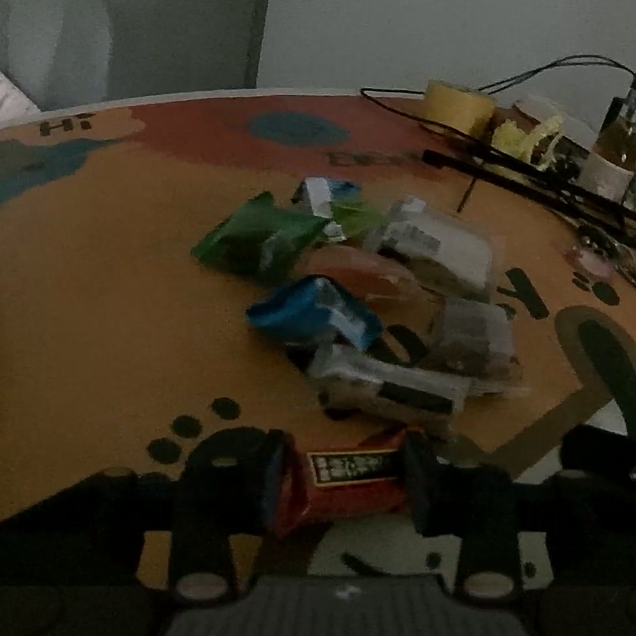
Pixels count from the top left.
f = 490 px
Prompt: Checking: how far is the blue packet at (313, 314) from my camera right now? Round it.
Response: about 0.20 meters

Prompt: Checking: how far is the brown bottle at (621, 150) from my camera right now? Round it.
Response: about 0.41 meters

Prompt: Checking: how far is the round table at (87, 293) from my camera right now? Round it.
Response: about 0.22 meters

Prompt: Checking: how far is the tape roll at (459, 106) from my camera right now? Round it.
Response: about 0.47 meters

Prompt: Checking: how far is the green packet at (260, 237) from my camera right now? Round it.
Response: about 0.23 meters

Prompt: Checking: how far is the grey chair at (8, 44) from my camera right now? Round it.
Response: about 0.69 meters

